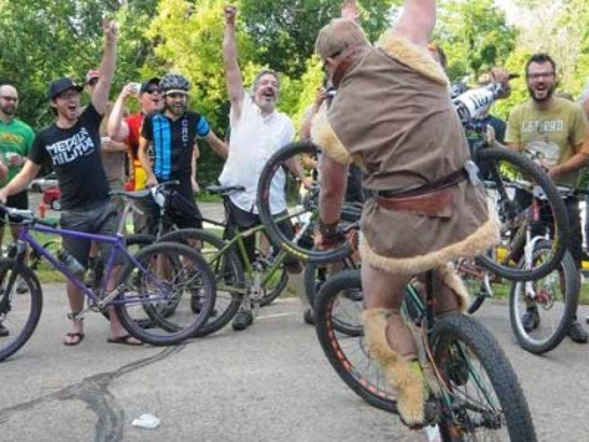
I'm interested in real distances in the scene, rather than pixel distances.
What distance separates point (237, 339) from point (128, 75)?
3127 centimetres

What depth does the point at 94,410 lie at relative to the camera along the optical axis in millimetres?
4524

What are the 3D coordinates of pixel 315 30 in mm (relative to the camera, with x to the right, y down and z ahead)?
(974, -8785, 40565)

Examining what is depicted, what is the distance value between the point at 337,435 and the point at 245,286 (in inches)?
101

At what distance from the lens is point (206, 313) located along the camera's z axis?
6.16 metres

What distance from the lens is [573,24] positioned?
39.0 metres

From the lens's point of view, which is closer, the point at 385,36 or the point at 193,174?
the point at 385,36

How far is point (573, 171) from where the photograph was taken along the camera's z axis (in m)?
6.14

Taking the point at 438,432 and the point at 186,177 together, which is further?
the point at 186,177

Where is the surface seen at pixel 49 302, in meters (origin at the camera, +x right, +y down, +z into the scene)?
(-2.21, 0.74, 7.87)

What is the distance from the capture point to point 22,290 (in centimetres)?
579

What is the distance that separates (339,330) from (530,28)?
1685 inches

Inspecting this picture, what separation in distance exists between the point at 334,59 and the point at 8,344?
11.4 ft

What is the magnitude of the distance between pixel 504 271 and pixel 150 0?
3691 cm

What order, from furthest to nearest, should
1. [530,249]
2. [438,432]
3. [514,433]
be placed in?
1. [530,249]
2. [438,432]
3. [514,433]

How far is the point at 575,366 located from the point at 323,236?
7.35 feet

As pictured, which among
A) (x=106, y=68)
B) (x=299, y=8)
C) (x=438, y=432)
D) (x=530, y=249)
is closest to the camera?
(x=438, y=432)

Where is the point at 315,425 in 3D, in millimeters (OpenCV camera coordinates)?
(101, 978, 4222)

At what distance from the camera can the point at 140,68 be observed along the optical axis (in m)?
36.9

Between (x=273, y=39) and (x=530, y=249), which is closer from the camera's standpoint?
(x=530, y=249)

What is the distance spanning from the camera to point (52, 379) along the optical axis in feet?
17.1

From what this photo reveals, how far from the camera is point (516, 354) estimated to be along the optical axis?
220 inches

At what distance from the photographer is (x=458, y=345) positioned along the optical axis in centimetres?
335
